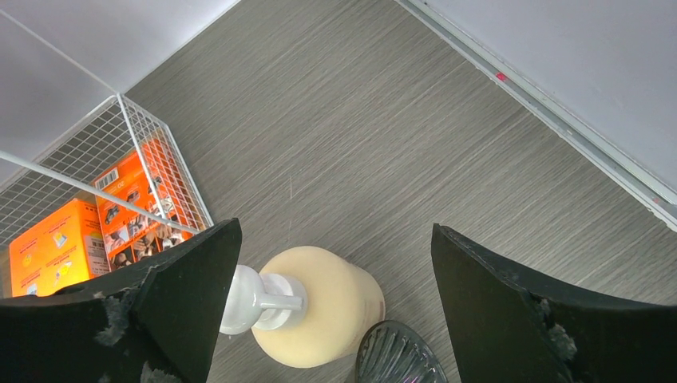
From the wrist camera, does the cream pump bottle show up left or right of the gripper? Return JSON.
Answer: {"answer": "left"}
